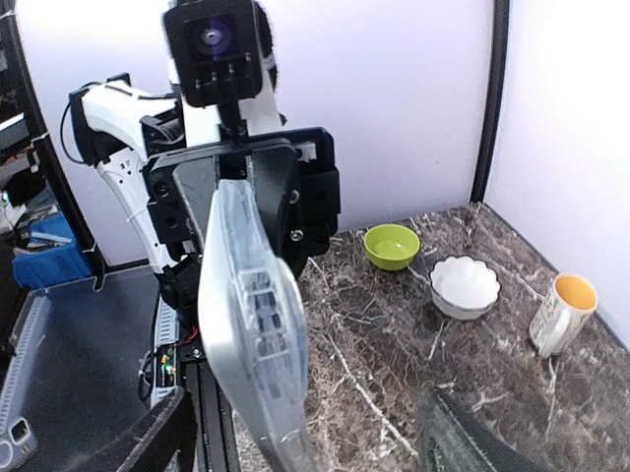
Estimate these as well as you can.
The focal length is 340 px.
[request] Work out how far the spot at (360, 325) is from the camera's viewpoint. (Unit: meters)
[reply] ~0.561 m
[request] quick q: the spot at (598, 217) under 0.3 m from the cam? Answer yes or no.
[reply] No
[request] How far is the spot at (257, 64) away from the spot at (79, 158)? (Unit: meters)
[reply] ~0.625 m
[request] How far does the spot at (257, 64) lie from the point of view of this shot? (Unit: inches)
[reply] ~4.9 in
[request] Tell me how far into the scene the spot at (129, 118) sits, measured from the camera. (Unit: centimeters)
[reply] ~30.5 cm
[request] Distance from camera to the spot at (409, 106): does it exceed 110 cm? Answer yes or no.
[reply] No
